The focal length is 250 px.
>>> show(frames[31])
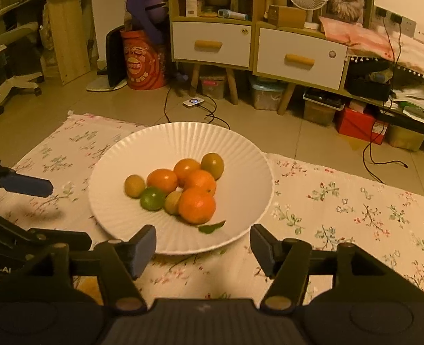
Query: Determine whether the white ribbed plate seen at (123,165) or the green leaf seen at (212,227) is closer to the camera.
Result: the green leaf
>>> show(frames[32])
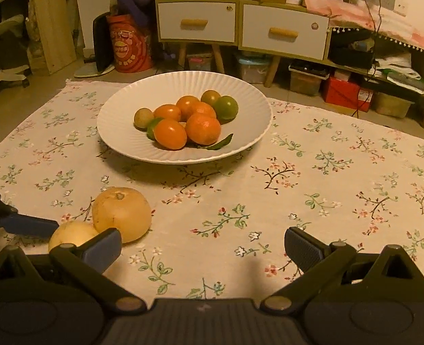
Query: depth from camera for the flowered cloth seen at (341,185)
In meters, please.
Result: 0.256 meters
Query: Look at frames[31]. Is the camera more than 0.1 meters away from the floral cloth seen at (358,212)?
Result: yes
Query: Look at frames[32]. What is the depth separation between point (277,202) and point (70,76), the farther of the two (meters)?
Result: 1.124 meters
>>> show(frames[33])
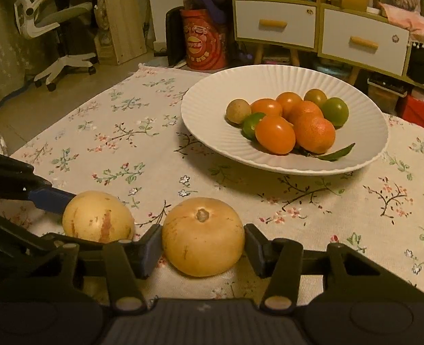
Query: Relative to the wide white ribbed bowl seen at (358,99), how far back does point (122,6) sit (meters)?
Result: 1.147 meters
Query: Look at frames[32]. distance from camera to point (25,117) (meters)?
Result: 1.044 meters
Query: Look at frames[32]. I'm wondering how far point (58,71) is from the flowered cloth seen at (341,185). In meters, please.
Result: 1.893 meters
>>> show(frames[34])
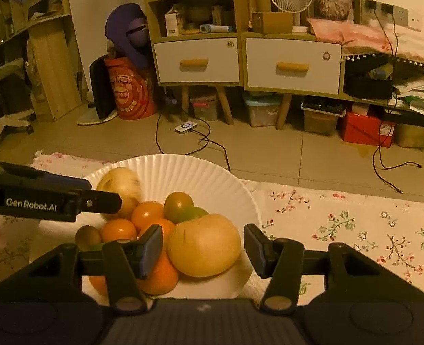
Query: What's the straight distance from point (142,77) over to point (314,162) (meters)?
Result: 0.912 meters
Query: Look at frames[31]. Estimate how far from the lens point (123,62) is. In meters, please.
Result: 1.281 meters
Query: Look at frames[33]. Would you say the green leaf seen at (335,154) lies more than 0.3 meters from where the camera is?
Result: no
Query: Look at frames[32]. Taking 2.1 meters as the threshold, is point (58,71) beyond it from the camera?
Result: no
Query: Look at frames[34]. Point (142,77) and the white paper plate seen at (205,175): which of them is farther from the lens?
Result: point (142,77)
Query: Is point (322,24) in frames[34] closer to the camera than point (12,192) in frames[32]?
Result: no
